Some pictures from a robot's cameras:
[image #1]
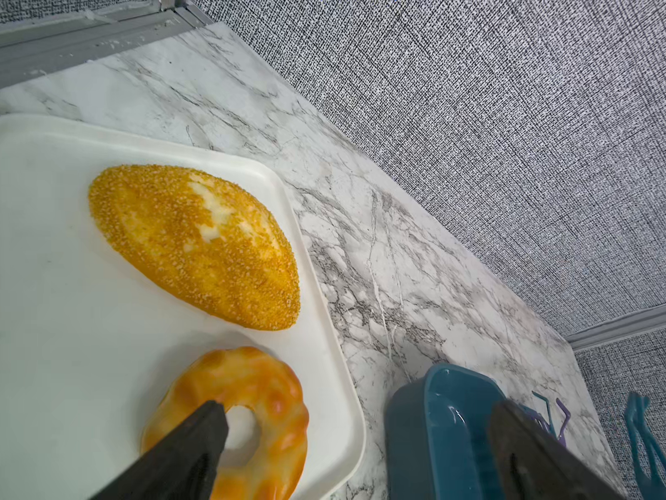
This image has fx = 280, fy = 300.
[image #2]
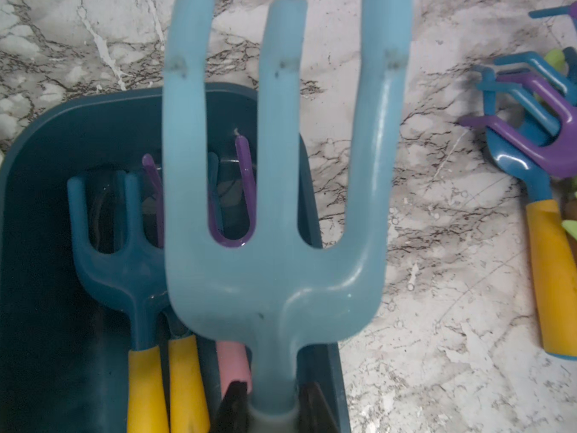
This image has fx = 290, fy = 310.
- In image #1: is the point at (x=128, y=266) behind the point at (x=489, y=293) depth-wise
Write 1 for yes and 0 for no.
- 0
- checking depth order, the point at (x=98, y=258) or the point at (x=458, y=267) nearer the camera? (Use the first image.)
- The point at (x=98, y=258)
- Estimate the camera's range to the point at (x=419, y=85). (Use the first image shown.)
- 474 millimetres
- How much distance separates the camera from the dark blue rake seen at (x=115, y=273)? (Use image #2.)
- 156 millimetres
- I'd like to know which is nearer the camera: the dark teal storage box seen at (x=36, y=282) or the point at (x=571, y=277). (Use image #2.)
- The dark teal storage box seen at (x=36, y=282)
